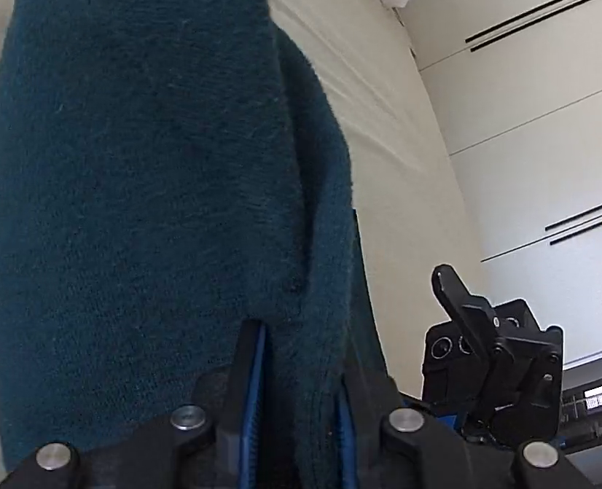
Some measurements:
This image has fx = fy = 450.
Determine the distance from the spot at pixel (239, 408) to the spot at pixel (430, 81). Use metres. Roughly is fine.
2.12

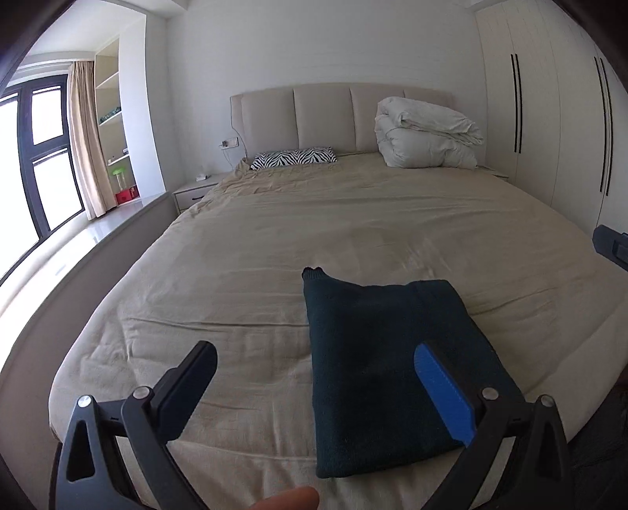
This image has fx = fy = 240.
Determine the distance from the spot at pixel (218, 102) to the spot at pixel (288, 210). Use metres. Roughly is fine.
1.74

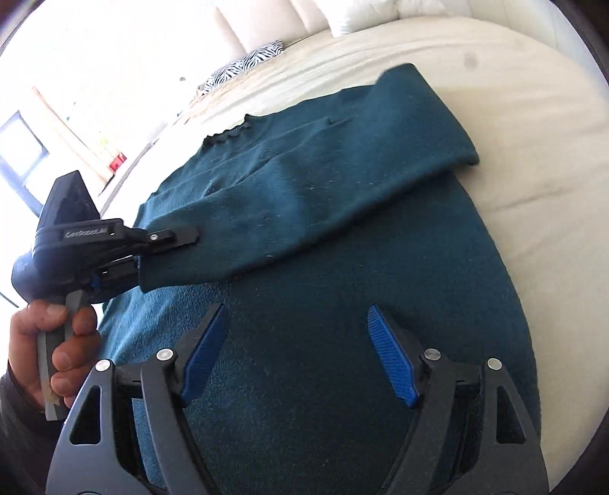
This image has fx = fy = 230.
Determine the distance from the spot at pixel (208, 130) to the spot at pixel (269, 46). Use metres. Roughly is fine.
1.19

